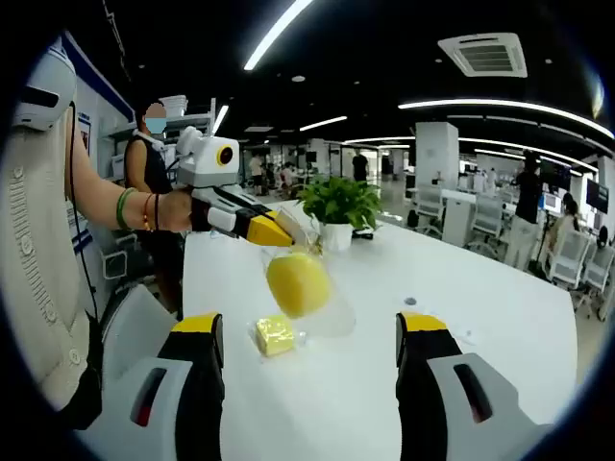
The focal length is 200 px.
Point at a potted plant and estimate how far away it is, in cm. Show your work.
Pixel: (344, 206)
Edge pixels: (319, 221), (375, 191)
Size in the image = √((375 - 319)² + (221 - 191)²) = 64 px
True size ≈ 27.1 cm
Depth = focal length × true size / size in the image = 200 × 27.1 / 64 = 84.7 cm
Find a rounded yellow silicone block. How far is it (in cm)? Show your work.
Pixel: (298, 278)
Edge pixels: (287, 255), (312, 312)
Size in the image = √((312 - 287)² + (312 - 255)²) = 62 px
True size ≈ 6.7 cm
Depth = focal length × true size / size in the image = 200 × 6.7 / 62 = 21.6 cm
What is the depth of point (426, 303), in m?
0.50
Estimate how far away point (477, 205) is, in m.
2.26
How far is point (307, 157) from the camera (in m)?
5.89
